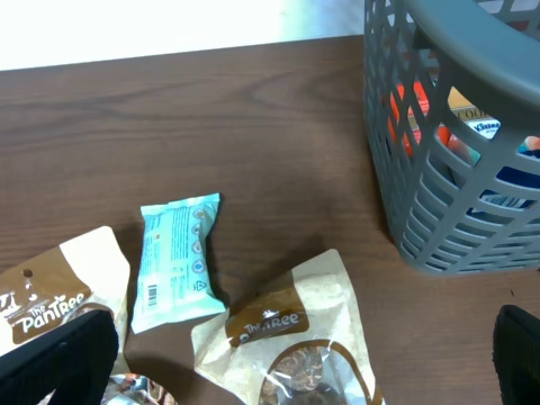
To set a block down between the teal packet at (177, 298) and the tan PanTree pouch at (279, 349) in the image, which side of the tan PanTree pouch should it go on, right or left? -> Left
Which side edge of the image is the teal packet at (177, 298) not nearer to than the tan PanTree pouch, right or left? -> Right
